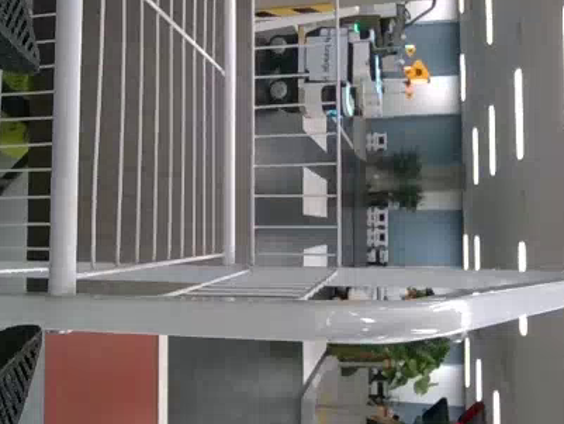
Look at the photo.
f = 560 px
depth order the point at (231, 89) vs the point at (78, 96) - farther	the point at (231, 89)
depth order the point at (287, 2) vs the point at (176, 310) - farther	the point at (287, 2)
distance between the point at (24, 312) and the point at (231, 89)	12.1 in
the point at (62, 144) depth (from camera)	9.8 in
the point at (24, 312) camera range	9.6 in
distance the point at (78, 96) to the point at (332, 333)	6.2 in
the point at (332, 333) distance from viewpoint	8.6 in
